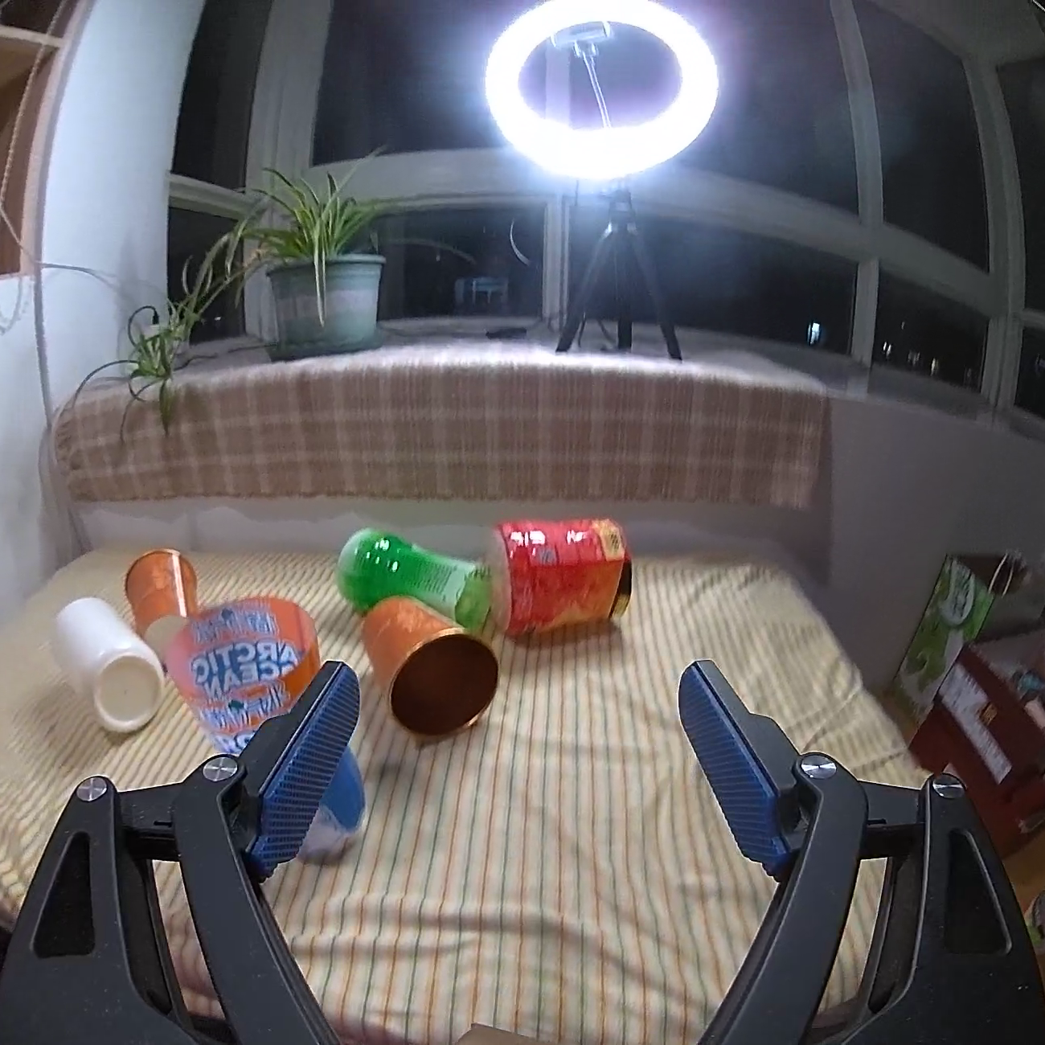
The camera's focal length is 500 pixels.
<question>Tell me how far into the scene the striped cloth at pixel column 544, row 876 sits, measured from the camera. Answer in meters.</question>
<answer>The striped cloth at pixel column 544, row 876 sits about 0.199 meters away.</answer>
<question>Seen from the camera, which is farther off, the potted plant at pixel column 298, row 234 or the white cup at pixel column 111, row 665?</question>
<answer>The potted plant is the farther one.</answer>
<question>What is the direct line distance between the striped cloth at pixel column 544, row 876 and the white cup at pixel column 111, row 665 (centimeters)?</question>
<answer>~28.5 centimeters</answer>
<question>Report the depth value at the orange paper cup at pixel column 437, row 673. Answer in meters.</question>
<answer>About 0.303 meters from the camera.</answer>
